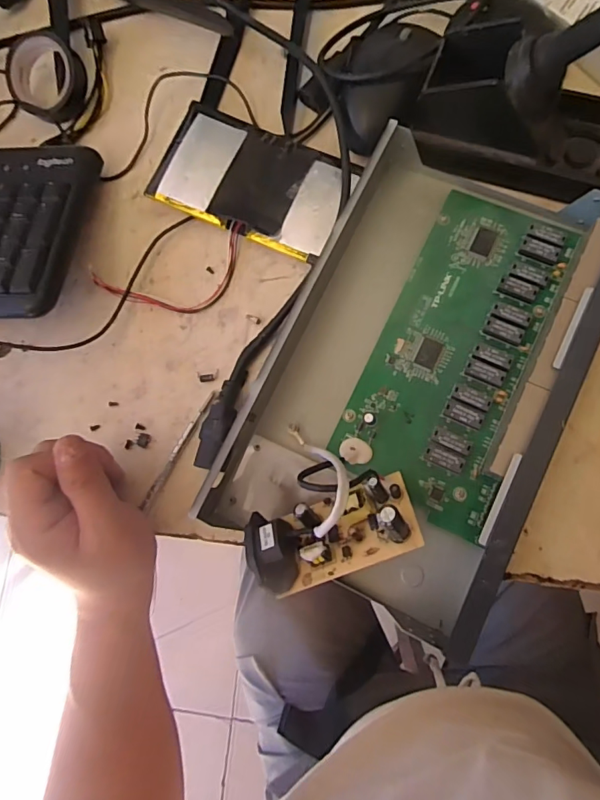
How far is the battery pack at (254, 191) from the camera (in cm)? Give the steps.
Endpoints: (166, 150), (337, 218)
Actual span ≈ 13.6 cm
Span in the image = √((337 - 166)² + (218 - 150)²) = 184 px
Focal length ≈ 470 px
Depth = focal length × actual span / span in the image = 470 × 13.6 / 184 = 34.7 cm
